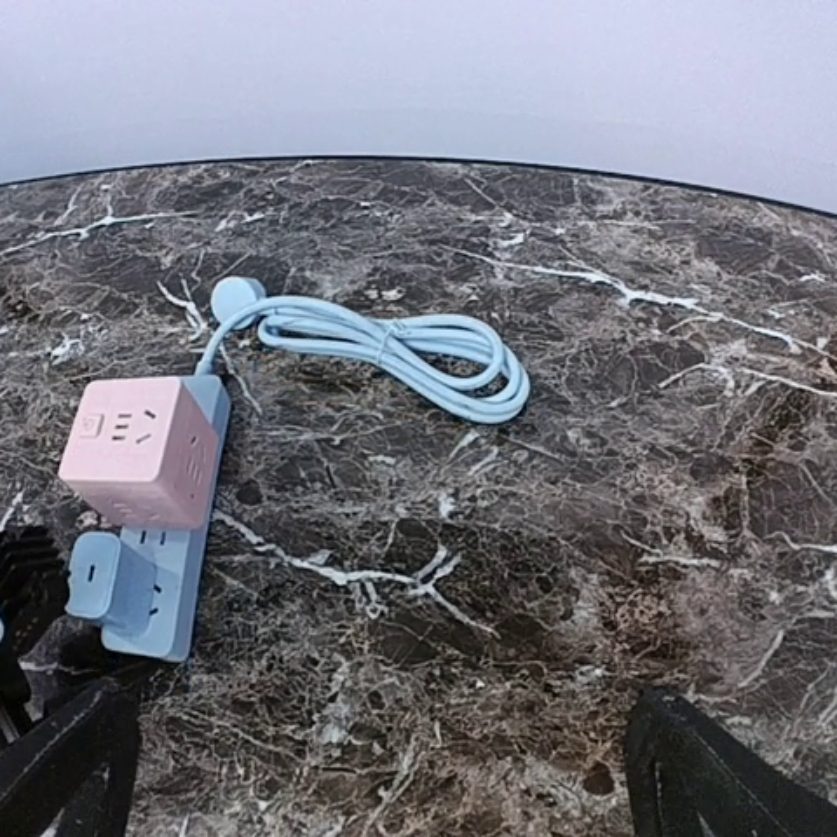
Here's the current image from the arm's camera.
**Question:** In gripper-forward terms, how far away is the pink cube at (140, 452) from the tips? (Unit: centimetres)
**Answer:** 17.1 cm

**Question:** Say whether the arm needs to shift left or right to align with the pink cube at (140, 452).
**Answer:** left

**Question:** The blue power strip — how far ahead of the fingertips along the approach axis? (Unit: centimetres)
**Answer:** 15.0 cm

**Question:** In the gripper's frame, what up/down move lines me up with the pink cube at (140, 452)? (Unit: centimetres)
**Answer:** down: 4.1 cm

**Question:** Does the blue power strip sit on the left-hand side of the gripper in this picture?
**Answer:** yes

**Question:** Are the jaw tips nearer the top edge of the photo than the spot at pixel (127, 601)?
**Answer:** no

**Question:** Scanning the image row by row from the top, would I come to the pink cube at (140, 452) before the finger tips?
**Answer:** yes

